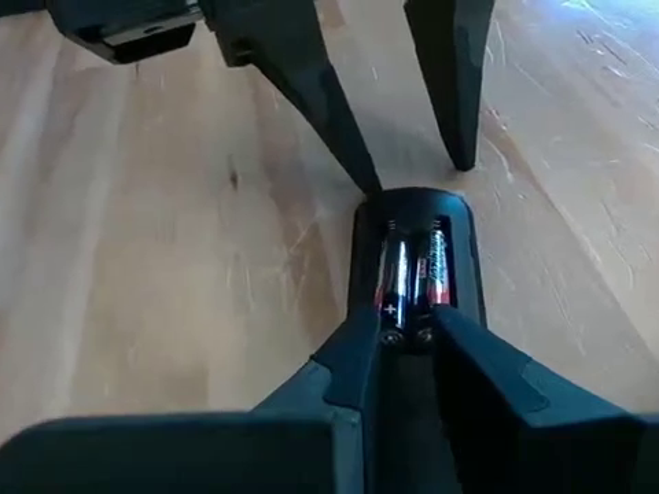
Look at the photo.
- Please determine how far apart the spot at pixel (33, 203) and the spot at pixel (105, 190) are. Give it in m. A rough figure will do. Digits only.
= 0.03
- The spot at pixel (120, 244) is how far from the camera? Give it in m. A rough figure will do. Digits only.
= 0.18
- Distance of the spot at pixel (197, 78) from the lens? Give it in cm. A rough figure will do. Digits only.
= 25
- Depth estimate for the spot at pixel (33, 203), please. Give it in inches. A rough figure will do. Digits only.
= 8
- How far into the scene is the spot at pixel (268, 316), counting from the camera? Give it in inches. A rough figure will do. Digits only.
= 6
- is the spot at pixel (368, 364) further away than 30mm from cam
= Yep
